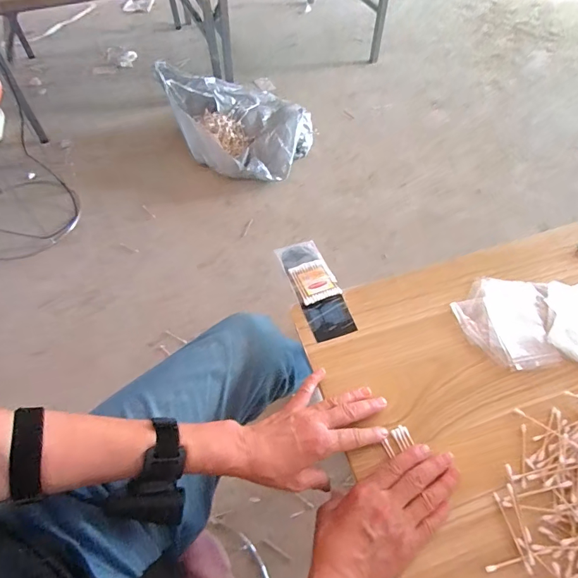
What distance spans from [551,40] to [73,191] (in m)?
2.326

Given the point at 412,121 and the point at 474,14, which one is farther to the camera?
the point at 474,14

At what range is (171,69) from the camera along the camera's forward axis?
1359 mm

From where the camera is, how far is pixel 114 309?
116.5 centimetres

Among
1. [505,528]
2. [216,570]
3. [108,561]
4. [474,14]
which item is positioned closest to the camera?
[108,561]

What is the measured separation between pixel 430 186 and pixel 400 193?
0.395 feet

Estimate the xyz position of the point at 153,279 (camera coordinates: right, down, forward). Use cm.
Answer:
(-42.2, -2.9, 121.8)

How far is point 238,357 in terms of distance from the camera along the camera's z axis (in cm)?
52.9

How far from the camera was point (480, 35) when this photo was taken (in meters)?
1.987

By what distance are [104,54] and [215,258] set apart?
1.383 meters

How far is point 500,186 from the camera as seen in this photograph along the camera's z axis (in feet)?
4.588

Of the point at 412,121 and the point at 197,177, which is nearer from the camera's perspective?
the point at 197,177

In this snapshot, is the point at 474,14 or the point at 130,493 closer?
the point at 130,493

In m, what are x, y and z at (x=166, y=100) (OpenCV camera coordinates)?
(-0.532, -0.814, 1.693)

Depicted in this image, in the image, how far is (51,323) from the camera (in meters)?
1.121

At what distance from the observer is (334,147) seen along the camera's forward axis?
60.21 inches

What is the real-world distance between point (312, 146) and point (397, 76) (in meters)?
0.641

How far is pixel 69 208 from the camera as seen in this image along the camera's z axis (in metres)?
1.373

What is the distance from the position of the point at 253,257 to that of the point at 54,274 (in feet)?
1.980

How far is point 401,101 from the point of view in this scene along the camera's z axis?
1.716 metres

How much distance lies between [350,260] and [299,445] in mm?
911

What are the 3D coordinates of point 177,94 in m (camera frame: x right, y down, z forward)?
(-0.398, -0.693, 1.394)

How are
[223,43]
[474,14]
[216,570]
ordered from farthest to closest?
[474,14] > [223,43] > [216,570]
